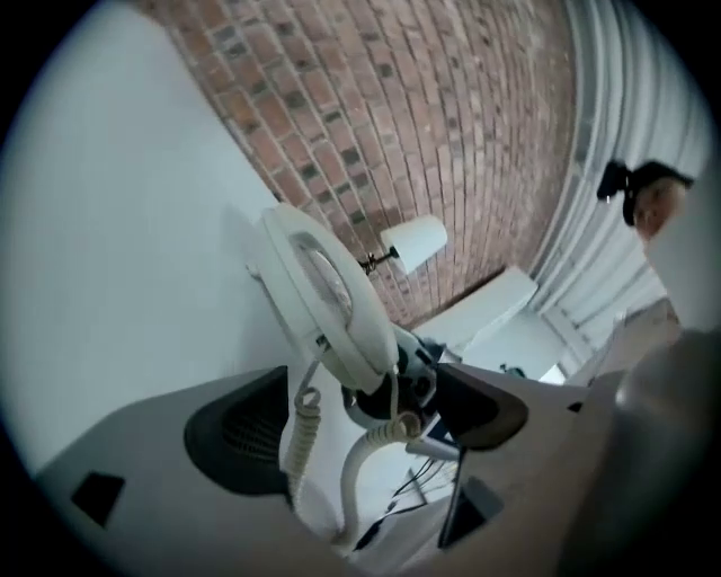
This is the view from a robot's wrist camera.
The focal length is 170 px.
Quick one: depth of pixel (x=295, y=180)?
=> Maybe 0.382 metres.
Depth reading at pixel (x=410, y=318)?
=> About 1.167 metres from the camera.
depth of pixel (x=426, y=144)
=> 0.402 metres.
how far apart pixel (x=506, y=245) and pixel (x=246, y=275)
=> About 1.374 metres.
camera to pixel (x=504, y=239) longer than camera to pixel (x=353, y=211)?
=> Yep.
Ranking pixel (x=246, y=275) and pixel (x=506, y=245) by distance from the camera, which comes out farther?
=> Pixel (x=506, y=245) is farther.
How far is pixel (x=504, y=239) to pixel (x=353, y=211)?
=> Just about 1.013 metres.
